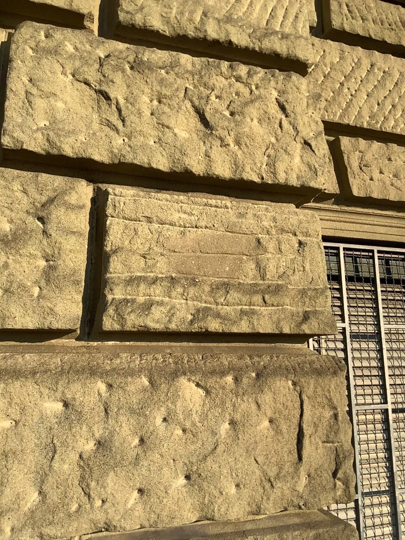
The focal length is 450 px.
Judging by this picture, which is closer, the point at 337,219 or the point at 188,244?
the point at 188,244

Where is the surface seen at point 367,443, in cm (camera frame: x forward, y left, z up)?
(210, -77, -84)

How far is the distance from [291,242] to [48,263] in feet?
2.55

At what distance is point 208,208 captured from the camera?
4.77ft

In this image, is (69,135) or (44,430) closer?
(44,430)

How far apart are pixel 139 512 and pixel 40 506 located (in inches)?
9.6

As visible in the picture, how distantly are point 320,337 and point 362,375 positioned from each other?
0.76 metres

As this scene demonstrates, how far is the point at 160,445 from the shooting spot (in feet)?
3.92

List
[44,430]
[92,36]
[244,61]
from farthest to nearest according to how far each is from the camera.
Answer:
1. [244,61]
2. [92,36]
3. [44,430]

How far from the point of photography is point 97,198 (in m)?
1.33

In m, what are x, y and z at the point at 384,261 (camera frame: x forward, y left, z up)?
(2.21, -0.90, 0.01)

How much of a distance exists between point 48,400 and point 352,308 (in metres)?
1.57

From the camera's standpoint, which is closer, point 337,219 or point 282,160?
point 282,160

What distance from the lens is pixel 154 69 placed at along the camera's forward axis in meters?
1.47

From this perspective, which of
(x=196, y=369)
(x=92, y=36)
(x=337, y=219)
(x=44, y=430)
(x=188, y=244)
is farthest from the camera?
(x=337, y=219)

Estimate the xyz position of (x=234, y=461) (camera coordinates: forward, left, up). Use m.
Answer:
(1.25, -0.09, -0.55)

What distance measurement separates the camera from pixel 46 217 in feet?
4.06

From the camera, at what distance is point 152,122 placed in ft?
4.68

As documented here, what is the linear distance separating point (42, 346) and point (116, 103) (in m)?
0.77

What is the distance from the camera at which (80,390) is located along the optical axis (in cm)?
117

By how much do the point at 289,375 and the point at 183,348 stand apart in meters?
0.33

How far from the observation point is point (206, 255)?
4.60ft

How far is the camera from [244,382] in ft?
4.29
